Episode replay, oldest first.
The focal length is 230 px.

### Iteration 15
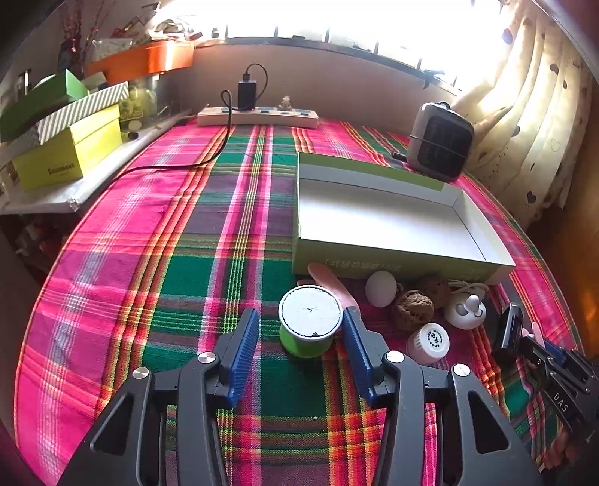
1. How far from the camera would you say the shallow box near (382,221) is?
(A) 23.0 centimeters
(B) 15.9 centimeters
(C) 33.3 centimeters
A
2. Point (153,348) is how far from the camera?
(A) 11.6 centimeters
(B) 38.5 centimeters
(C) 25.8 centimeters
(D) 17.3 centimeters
A

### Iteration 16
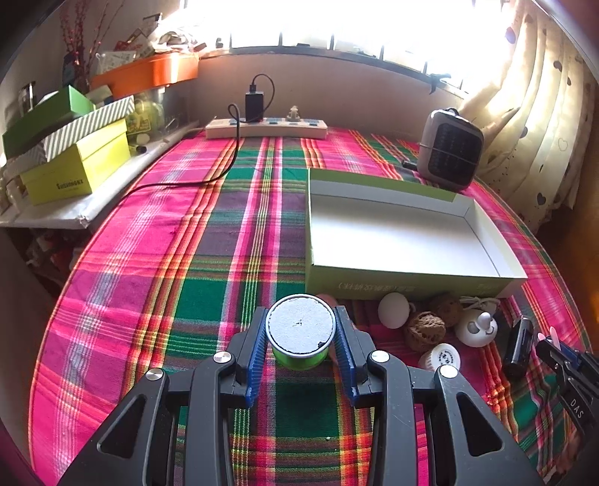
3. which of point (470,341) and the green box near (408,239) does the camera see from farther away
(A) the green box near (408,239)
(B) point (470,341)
A
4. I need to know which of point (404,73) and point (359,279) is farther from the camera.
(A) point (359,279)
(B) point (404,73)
B
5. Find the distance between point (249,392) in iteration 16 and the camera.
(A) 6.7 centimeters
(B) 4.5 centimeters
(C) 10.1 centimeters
A
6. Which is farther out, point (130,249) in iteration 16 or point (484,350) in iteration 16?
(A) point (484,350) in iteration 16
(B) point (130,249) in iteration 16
B
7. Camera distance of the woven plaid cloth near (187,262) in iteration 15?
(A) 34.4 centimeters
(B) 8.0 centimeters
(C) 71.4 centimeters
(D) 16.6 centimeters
D
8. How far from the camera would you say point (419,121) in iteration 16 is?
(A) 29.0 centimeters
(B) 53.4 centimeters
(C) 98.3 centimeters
B
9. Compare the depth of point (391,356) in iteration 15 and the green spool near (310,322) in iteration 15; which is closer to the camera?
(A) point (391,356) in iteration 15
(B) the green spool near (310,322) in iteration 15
A
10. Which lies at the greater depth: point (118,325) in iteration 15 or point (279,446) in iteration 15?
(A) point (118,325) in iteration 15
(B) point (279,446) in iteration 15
A
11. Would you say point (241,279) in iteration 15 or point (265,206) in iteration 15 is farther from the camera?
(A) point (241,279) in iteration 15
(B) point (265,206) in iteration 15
B
